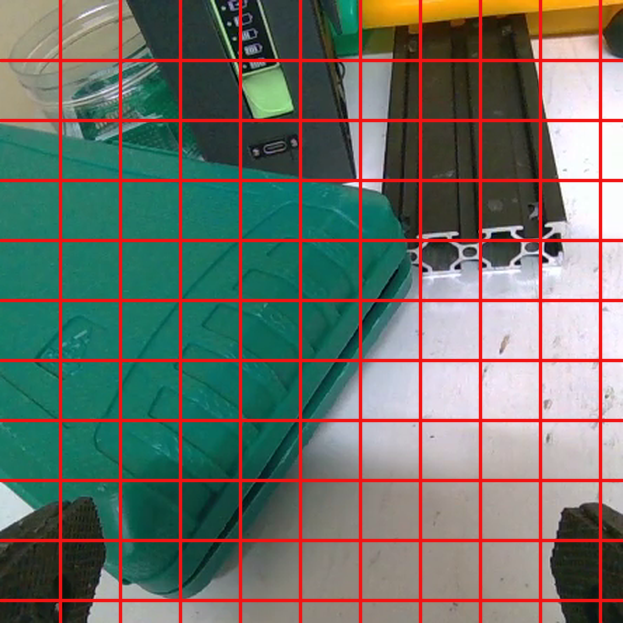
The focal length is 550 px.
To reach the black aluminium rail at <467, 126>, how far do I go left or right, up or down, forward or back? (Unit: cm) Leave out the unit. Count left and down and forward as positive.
-5.1, -5.6, +15.2

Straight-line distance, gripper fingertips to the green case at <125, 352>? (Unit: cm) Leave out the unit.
7.6

